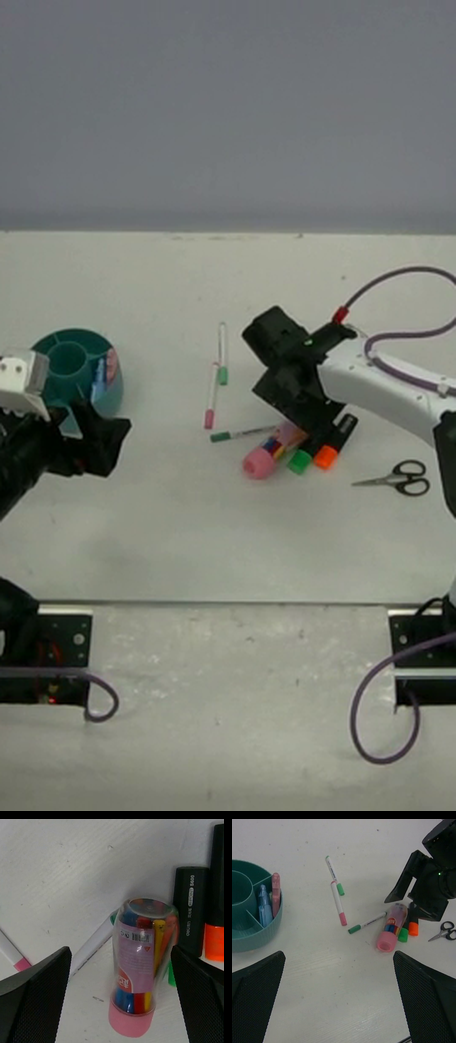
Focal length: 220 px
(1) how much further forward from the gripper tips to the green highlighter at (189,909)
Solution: About 0.033 metres, forward only.
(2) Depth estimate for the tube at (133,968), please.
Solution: Roughly 0.164 metres.
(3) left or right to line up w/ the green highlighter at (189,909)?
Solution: Right for the green highlighter at (189,909).
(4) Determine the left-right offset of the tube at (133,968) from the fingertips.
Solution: It's 0.009 metres right.
